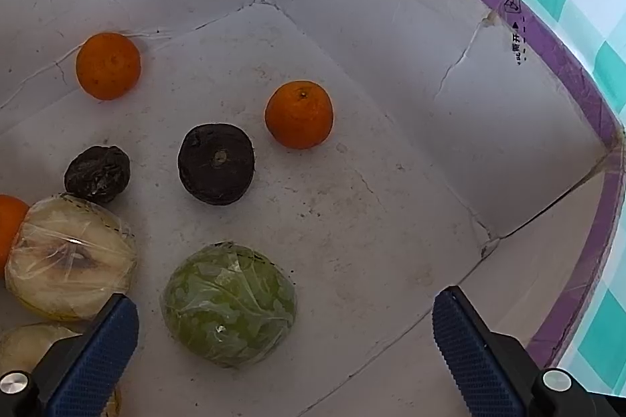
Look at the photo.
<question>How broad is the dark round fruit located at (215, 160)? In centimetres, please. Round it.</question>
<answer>4 cm.</answer>
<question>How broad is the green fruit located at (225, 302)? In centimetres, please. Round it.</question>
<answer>6 cm.</answer>
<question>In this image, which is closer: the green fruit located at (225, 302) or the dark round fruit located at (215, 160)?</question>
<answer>The green fruit.</answer>
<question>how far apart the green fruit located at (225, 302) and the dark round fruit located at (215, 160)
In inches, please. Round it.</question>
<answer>3 in.</answer>
